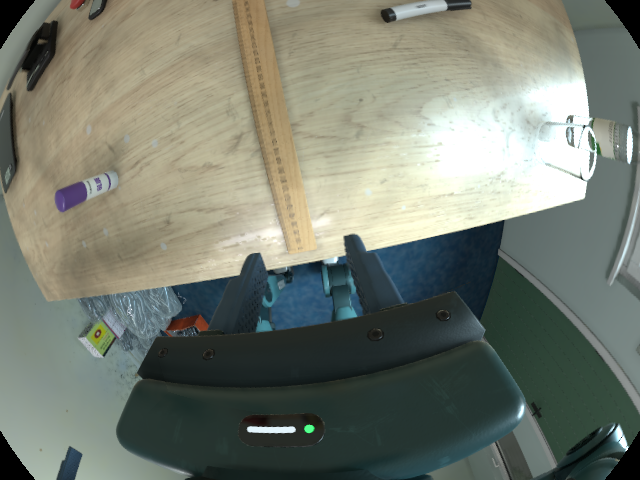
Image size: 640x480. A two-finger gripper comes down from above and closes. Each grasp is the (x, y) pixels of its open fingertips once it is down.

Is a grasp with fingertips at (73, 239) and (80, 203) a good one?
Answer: No

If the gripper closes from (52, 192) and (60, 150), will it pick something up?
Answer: No

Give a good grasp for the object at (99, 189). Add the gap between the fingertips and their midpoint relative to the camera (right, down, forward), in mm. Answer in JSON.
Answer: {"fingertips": [[74, 173], [83, 212]], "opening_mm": 47, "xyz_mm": [-267, -52, 140]}

